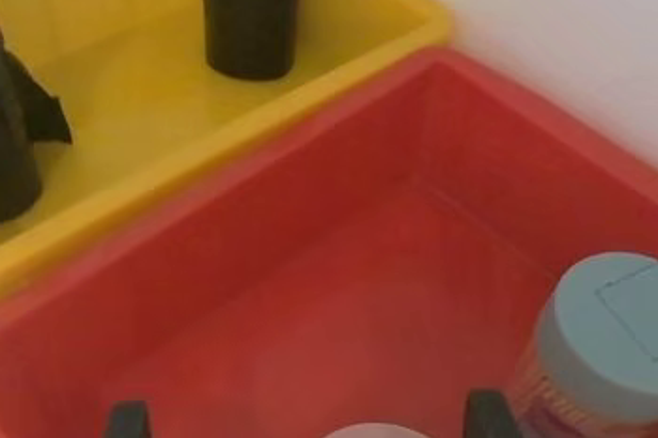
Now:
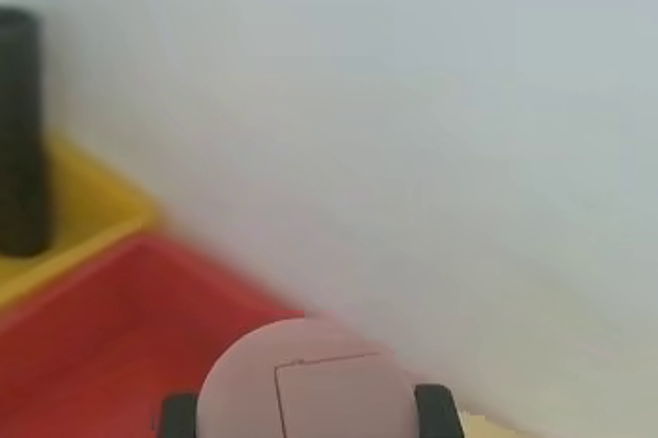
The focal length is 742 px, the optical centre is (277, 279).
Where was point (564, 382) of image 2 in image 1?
out of view
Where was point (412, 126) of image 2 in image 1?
out of view
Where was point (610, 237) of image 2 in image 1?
out of view
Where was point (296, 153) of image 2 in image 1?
out of view
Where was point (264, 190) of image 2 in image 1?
out of view
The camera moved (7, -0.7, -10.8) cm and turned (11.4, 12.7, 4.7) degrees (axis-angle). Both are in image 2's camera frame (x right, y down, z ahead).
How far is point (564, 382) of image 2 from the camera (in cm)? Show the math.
Same point in image 1: out of view, so can't triangulate
Estimated depth ≈ 32.7 cm
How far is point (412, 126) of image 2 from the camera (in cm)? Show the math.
Same point in image 1: out of view, so can't triangulate
Estimated depth ≈ 31.9 cm
